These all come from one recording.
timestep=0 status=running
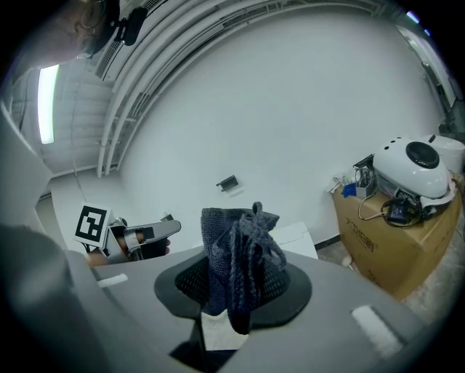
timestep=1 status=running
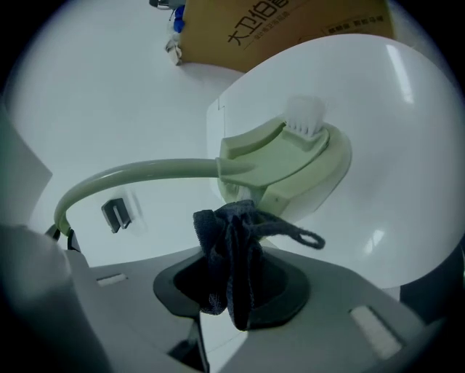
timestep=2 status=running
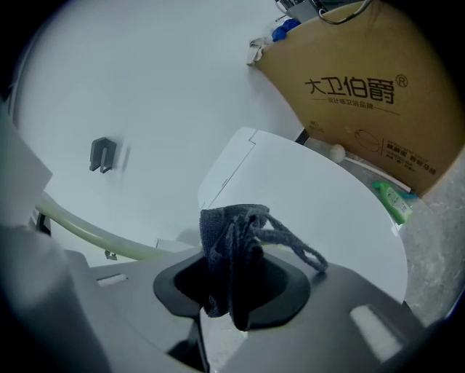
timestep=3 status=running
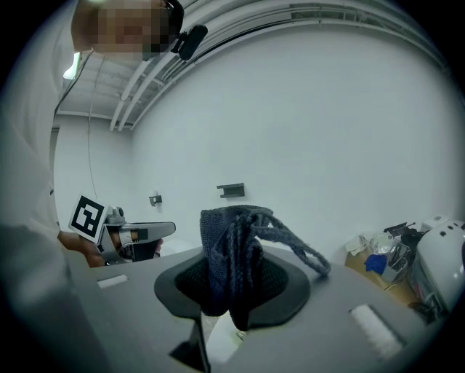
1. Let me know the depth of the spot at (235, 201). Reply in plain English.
Close to 0.829 metres.
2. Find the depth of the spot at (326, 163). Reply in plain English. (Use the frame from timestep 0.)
Around 0.745 metres.
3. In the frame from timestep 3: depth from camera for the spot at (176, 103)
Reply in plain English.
Looks like 1.035 metres.
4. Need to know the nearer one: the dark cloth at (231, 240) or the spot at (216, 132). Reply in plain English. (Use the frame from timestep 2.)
The dark cloth at (231, 240), I think.
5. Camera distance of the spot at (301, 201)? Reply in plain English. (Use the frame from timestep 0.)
The spot at (301, 201) sits about 0.897 metres away.
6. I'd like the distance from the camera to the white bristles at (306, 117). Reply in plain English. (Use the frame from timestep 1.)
The depth is 0.068 metres.
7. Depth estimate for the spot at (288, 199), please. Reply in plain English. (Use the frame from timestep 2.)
About 0.192 metres from the camera.
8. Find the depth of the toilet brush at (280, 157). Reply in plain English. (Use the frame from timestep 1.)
Somewhere near 0.092 metres.
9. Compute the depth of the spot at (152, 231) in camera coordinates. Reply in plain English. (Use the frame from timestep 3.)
Roughly 0.159 metres from the viewpoint.
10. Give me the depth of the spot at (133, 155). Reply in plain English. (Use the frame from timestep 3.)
I'd estimate 1.730 metres.
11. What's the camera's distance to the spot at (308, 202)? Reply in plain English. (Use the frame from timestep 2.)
0.160 metres or so.
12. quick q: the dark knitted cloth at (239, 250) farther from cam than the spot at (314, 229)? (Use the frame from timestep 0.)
Nope.
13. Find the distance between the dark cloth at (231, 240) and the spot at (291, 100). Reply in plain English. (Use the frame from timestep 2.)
They're about 0.779 metres apart.
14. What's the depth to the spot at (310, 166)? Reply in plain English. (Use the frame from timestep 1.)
Somewhere near 0.072 metres.
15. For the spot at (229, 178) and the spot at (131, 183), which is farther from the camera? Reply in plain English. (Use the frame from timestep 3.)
The spot at (131, 183) lies farther out.
